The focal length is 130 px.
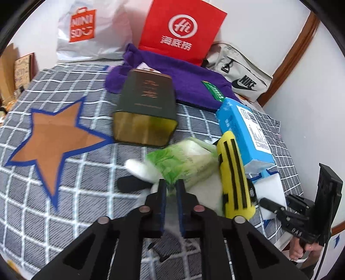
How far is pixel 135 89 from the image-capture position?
159mm

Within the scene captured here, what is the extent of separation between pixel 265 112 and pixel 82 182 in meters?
0.897

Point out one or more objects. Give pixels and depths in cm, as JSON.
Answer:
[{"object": "purple towel", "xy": [183, 71], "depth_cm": 38.2}, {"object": "dark green tin", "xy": [146, 107], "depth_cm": 14.6}, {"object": "yellow pouch", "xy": [234, 172], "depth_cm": 13.2}, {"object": "green tissue pack", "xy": [183, 160], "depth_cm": 14.3}]

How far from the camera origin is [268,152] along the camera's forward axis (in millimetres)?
210

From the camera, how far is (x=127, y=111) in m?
0.135

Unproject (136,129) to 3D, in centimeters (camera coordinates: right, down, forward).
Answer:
(-4.2, -2.6, 15.9)

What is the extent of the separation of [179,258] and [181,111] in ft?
0.826

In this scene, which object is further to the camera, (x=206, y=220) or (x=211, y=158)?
(x=211, y=158)

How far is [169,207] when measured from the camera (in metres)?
0.148

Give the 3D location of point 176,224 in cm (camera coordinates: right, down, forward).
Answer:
(0.8, 9.2, 14.3)

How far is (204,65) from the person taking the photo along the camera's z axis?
43.4 centimetres

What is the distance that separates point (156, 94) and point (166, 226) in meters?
0.167

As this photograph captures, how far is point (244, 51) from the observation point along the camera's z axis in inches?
16.45

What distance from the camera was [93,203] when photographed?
4.85 inches

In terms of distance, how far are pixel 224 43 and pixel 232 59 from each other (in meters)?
0.069

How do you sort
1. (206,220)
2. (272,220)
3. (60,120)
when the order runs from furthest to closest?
(272,220), (60,120), (206,220)

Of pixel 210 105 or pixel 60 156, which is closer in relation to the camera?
pixel 60 156

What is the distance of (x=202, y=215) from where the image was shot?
71 millimetres
